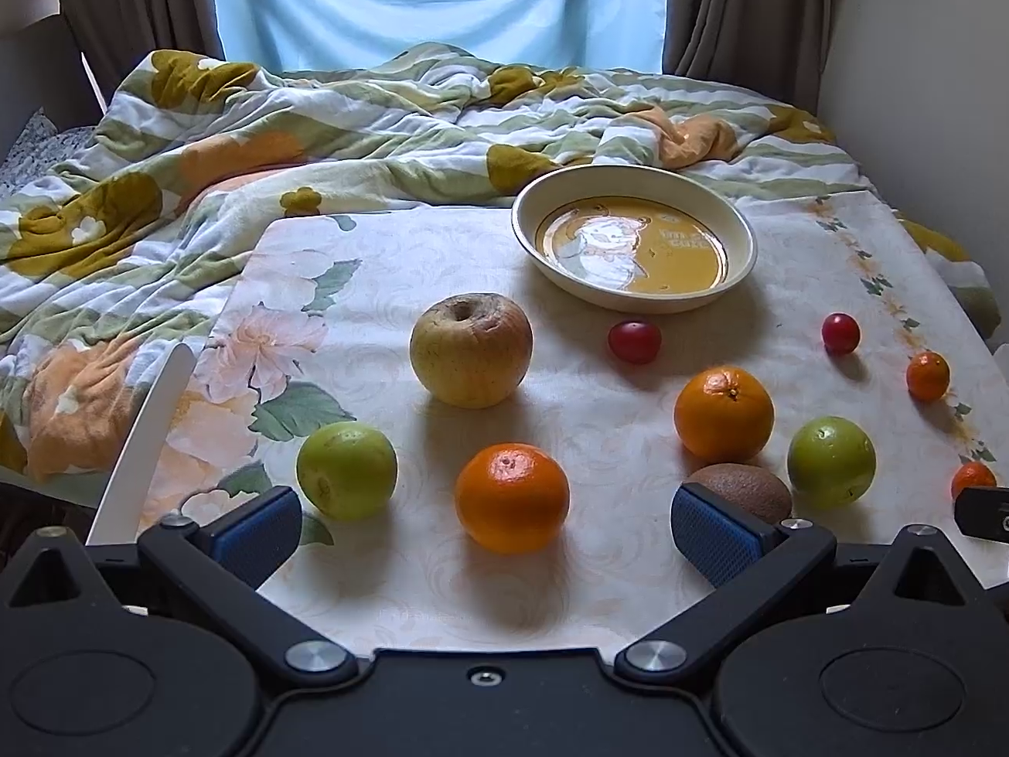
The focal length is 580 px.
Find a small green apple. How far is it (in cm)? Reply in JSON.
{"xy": [346, 462], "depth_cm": 27.0}
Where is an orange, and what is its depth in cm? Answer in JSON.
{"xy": [509, 490], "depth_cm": 26.2}
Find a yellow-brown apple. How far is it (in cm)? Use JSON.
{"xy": [471, 344], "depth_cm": 30.8}
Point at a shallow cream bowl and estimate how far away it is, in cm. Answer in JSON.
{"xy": [548, 194], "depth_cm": 48.2}
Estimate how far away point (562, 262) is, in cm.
43.6
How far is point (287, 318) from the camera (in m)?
0.410
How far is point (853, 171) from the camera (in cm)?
89.7
